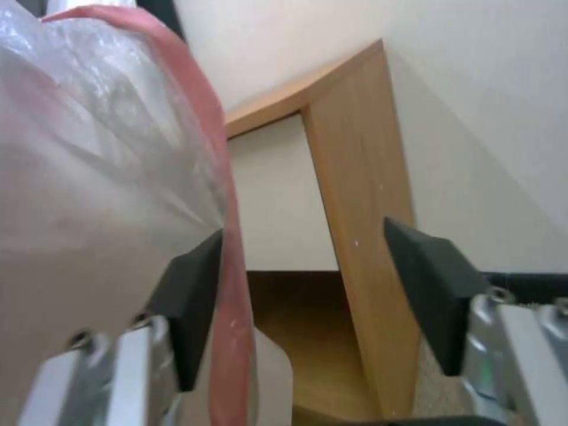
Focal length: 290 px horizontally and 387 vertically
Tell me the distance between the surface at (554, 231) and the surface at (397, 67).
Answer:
35.0 centimetres.
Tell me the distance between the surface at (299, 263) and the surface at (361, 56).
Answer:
25.2 centimetres.
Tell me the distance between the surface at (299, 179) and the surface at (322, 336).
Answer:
34.5 centimetres.
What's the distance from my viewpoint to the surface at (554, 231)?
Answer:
50.0 centimetres.
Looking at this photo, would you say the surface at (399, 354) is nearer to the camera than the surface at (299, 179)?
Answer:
No.
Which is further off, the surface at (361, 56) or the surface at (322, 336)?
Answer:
The surface at (322, 336).
